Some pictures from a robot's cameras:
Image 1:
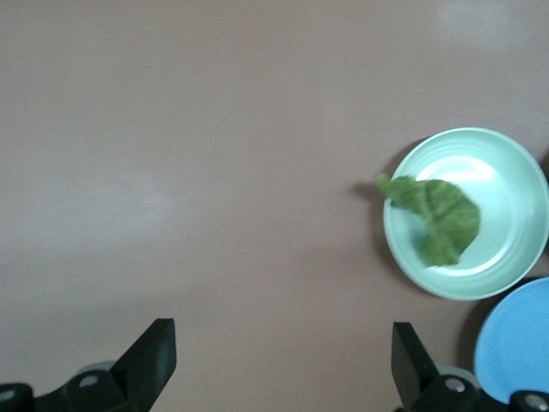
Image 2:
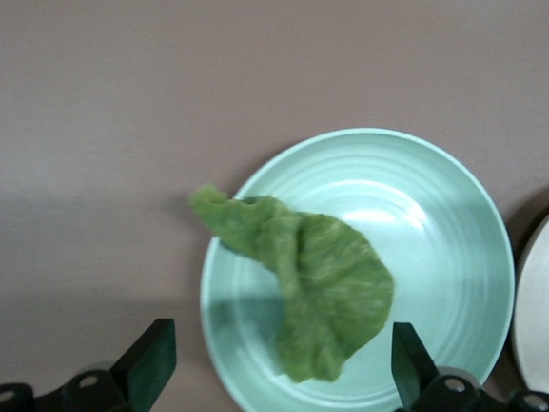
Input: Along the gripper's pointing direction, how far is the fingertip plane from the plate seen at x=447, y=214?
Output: 8.1 cm
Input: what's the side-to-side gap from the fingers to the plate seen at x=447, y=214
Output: right by 10.2 cm
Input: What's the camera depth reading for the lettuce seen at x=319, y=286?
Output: 22.5 cm
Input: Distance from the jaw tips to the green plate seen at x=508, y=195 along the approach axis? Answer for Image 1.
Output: 27.5 cm
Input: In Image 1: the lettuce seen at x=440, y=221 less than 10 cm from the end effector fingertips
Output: no
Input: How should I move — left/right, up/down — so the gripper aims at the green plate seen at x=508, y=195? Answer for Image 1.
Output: right by 24.8 cm, then up by 4.3 cm
